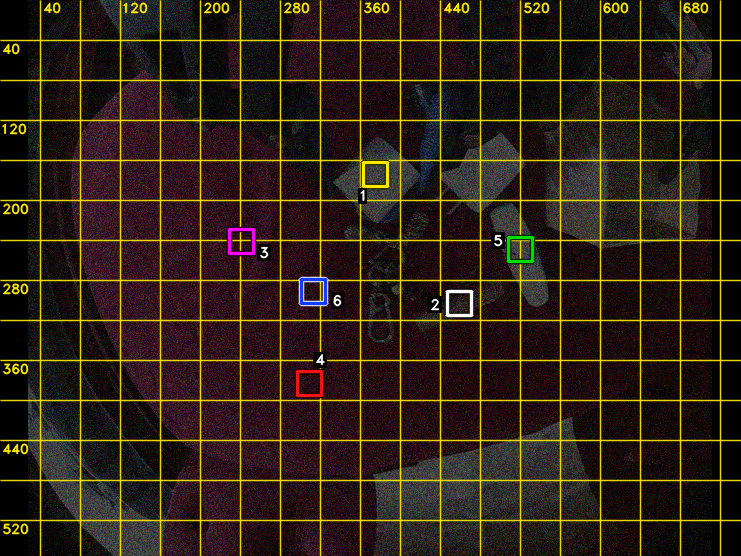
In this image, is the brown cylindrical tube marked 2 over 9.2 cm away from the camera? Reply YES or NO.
YES
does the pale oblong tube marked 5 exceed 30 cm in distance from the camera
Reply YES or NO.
NO
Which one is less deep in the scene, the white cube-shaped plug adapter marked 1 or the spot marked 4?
white cube-shaped plug adapter marked 1
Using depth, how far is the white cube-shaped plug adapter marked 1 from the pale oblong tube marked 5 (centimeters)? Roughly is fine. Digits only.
13
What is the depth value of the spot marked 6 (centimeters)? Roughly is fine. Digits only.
20
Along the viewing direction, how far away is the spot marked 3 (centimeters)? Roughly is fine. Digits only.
19
